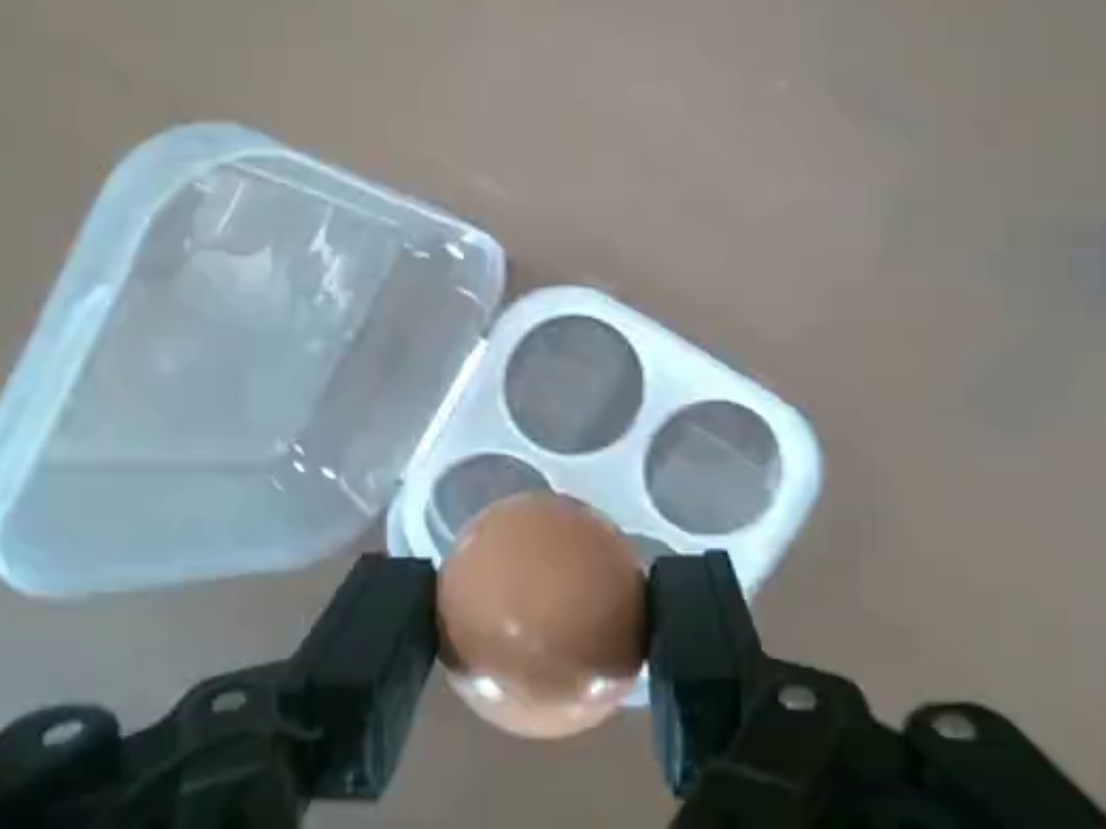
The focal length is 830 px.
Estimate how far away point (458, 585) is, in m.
0.130
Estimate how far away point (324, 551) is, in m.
0.224
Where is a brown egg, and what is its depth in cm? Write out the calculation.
Position in the image: (541, 579)
Opposite edges: (542, 494), (542, 736)
Span in the image = 736 − 494 = 242 px
Physical span ≈ 3.8 cm
Depth = focal length × physical span / span in the image = 830 × 3.8 / 242 = 13.0 cm
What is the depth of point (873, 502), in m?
0.269
